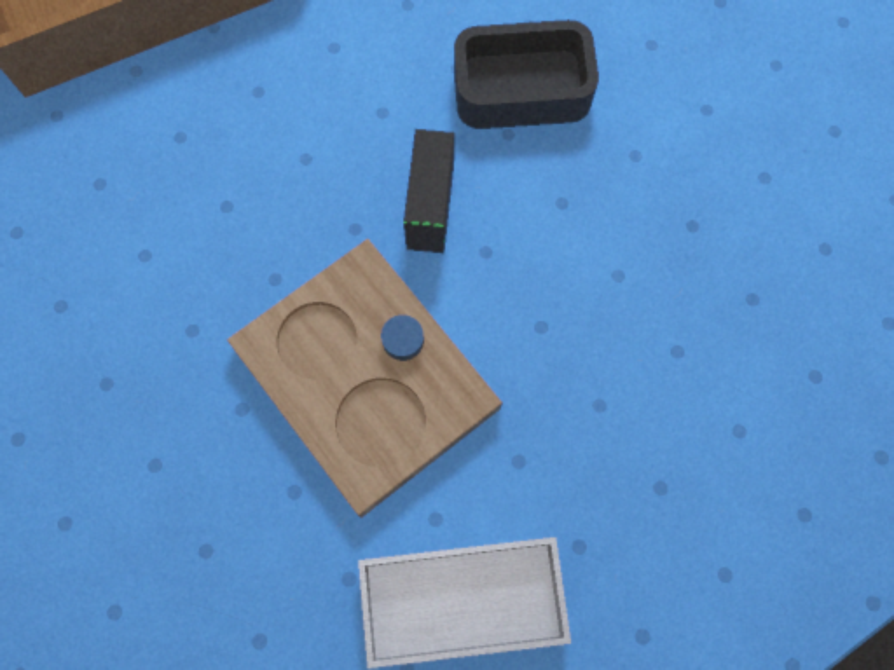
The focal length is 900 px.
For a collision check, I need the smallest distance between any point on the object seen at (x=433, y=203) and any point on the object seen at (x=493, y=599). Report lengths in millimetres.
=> 148
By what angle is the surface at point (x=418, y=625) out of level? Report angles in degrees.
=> 0
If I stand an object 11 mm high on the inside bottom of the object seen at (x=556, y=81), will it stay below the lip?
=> Yes.
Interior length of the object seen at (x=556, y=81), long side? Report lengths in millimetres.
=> 61
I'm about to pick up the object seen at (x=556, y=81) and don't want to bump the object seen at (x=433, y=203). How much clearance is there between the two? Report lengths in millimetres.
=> 24
